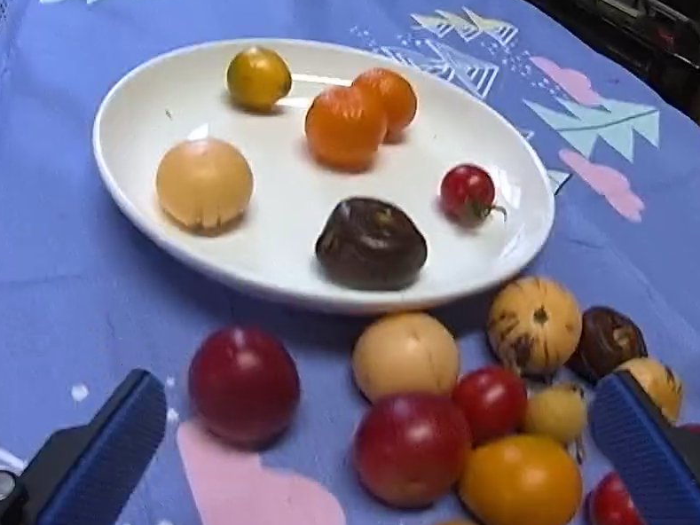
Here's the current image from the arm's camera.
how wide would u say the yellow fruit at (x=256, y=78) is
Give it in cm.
About 4.0cm.
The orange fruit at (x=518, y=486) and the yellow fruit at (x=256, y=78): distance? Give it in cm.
I get 27.1cm.
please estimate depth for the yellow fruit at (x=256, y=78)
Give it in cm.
Somewhere near 32.7cm.
